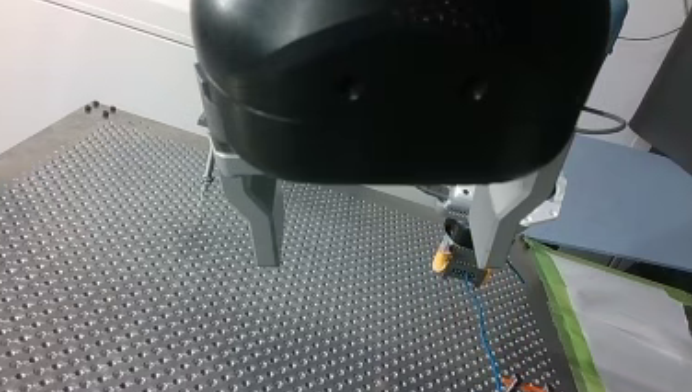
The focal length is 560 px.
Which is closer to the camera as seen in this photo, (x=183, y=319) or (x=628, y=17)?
(x=183, y=319)

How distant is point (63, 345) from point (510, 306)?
1.907 feet

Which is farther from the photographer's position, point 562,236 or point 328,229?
point 562,236

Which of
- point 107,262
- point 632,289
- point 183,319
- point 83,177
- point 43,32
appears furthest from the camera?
point 43,32

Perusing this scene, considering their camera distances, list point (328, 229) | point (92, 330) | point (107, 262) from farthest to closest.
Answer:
1. point (328, 229)
2. point (107, 262)
3. point (92, 330)

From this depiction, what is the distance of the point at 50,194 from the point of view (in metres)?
0.70

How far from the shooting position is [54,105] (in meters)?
1.43

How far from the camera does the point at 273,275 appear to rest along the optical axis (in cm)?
69.3

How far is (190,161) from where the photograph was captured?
0.90m

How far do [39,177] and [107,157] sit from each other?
0.12 meters

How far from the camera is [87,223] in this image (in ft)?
2.19

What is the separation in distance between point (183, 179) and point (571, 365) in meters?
0.60

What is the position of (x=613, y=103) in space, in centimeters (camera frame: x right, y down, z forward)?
(74.5, -25.5, 158.7)

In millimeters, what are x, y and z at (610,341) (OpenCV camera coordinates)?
(383, 211, 811)

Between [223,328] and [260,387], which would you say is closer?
[260,387]

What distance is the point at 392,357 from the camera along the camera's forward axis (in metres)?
0.62

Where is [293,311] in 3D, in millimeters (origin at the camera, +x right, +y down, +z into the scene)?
(-61, 135, 642)

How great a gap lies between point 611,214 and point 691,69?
0.55 metres

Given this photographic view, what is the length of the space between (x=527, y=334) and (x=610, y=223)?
1.652 ft

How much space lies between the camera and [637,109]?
1585 millimetres

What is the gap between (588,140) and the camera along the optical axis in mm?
1486

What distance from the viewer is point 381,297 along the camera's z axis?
72.4 centimetres

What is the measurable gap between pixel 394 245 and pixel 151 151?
16.14 inches
